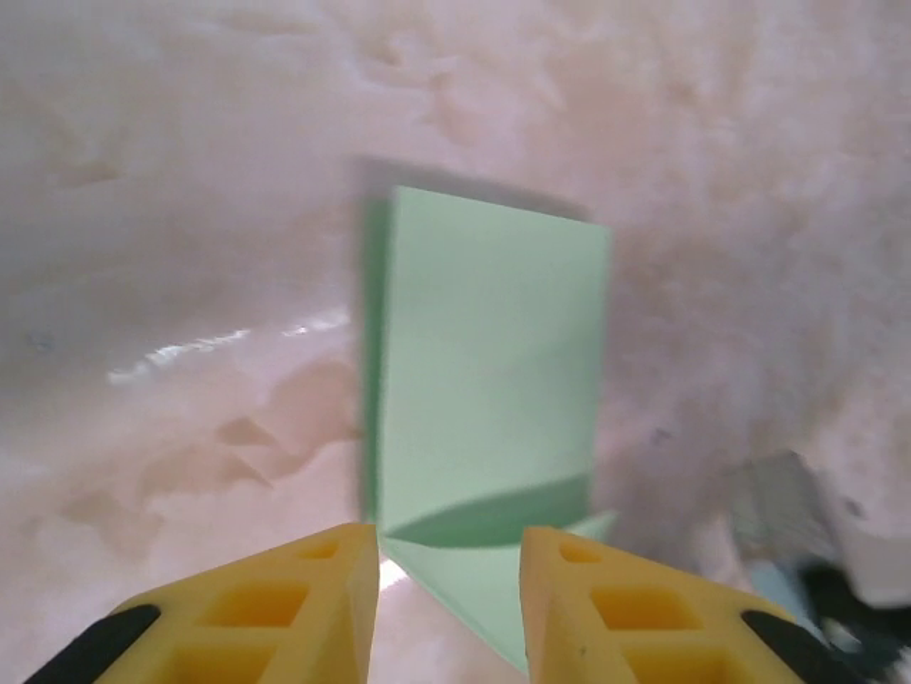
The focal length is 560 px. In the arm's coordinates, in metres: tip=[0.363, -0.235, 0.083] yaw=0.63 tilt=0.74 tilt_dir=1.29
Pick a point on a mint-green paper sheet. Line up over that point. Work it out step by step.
Mint-green paper sheet: at (488, 292)
Spot straight below the gripper: (290, 464)
Gap right in the picture ≈ 0.068 m
Gap up in the picture ≈ 0.051 m
Picture right, in the arm's axes = (cos(yaw), sin(yaw)) = (cos(0.63), sin(0.63)) = (0.808, 0.589)
Picture up, in the arm's axes = (-sin(yaw), cos(yaw)) = (-0.589, 0.808)
Move = gap right · picture right + gap up · picture up = 0.068 · (0.808, 0.589) + 0.051 · (-0.589, 0.808) = (0.025, 0.081) m
New position = tip + move = (0.363, -0.235) + (0.025, 0.081) = (0.388, -0.154) m
Length of the move = √(0.025² + 0.081²) = 0.085 m
Lined up before moving (within 0.02 m)? 0.085 ≥ 0.02, so no
